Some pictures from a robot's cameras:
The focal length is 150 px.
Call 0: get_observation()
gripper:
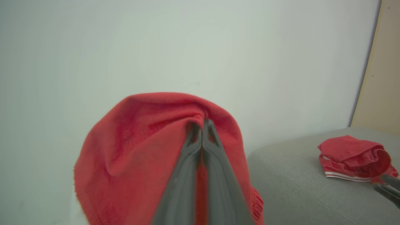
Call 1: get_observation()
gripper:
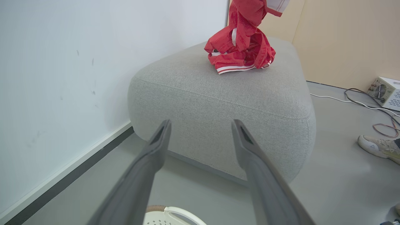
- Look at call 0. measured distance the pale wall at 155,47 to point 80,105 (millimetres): 311
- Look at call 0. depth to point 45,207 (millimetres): 511
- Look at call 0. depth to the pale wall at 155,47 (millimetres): 511
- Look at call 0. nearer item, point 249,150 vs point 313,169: point 313,169
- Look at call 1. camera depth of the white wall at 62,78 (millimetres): 397
